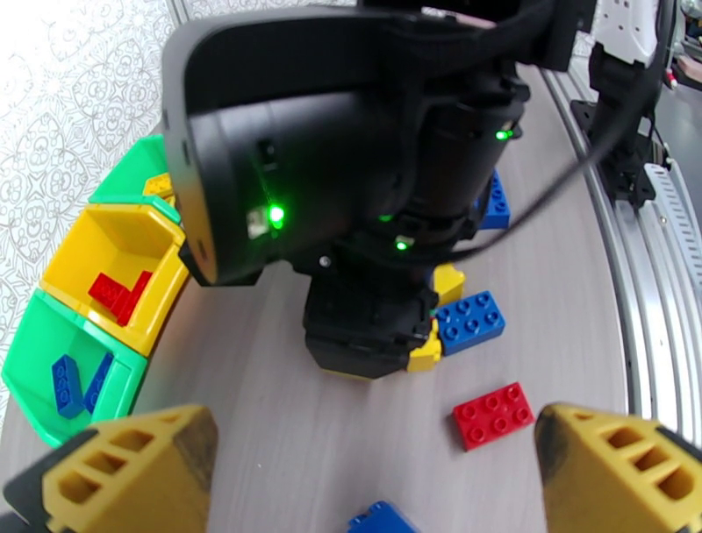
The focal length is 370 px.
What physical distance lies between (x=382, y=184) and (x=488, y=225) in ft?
0.810

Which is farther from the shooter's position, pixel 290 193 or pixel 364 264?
pixel 364 264

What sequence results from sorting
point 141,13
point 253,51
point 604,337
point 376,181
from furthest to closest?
point 141,13, point 604,337, point 376,181, point 253,51

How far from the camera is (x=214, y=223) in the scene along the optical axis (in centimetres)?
6.9

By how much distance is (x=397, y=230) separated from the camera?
0.143m

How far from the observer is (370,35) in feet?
0.254

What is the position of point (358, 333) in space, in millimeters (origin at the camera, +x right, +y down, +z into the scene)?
(-4, 36, 166)

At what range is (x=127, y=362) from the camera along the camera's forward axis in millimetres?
242

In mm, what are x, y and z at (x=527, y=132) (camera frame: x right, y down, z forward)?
(197, -150, 402)

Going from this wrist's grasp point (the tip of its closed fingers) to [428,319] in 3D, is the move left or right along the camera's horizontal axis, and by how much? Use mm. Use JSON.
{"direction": "right", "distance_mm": 28}

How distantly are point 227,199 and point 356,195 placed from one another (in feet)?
0.108

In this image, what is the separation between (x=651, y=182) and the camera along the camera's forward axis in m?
0.314

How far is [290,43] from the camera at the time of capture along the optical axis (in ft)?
0.217

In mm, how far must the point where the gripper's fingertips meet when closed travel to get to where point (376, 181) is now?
67

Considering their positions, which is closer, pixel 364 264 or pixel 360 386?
pixel 364 264

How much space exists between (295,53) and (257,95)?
0.040 ft

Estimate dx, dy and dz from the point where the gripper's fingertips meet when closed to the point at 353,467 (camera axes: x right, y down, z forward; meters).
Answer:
(-0.012, 0.097, 0.126)

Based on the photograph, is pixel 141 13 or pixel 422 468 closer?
pixel 422 468

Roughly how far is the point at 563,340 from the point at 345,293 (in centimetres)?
18.3

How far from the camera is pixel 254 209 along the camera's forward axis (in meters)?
0.072

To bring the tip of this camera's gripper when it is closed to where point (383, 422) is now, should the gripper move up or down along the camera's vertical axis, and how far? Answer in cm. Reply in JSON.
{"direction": "down", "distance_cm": 6.8}

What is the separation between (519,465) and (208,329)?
0.903 feet

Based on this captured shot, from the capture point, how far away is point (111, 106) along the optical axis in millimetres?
495

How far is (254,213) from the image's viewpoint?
0.073 meters

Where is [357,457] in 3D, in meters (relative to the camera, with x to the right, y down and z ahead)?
(-0.007, 0.139, 0.221)

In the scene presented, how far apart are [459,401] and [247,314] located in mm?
189

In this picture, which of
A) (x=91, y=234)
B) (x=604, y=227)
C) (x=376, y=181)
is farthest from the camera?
(x=91, y=234)
